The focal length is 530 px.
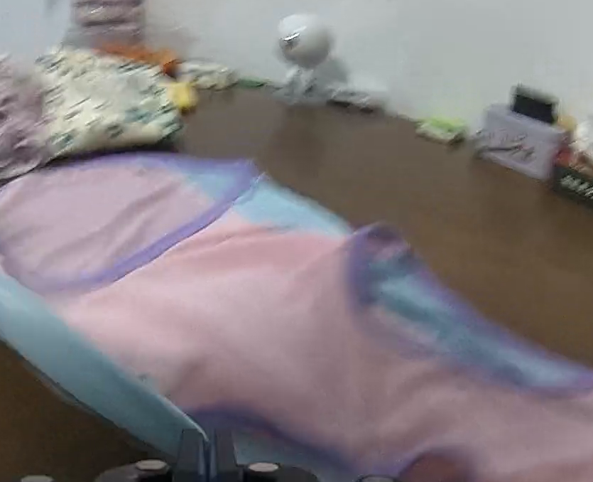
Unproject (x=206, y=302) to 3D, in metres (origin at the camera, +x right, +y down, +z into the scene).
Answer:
(-0.047, 0.032, 0.273)

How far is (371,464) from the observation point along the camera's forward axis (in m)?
0.205

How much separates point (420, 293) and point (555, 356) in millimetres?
93

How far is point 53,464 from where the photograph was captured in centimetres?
18.5

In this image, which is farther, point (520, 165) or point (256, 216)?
point (520, 165)

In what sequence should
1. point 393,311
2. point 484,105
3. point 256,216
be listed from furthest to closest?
point 484,105, point 256,216, point 393,311

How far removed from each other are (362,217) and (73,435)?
0.931 ft

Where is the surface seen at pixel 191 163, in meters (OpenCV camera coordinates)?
(-0.094, -0.072, 0.477)

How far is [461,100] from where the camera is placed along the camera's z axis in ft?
2.311

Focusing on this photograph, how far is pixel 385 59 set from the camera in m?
0.756

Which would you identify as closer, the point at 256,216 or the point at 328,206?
the point at 256,216

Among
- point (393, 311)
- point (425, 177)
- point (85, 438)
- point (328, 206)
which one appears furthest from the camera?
point (425, 177)

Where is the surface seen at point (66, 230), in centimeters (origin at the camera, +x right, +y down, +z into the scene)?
(-16.0, -1.0, 34.8)

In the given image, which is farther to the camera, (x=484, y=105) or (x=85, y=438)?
(x=484, y=105)

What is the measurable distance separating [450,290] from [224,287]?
151 mm

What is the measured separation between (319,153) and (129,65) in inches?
10.74

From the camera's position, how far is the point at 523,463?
0.211 metres

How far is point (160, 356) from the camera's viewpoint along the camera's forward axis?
234mm

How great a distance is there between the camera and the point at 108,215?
0.368 metres

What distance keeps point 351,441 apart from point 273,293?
0.315 ft

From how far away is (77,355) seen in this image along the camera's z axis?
0.165 metres

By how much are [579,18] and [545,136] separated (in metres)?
0.168

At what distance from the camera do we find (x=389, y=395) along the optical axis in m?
0.241
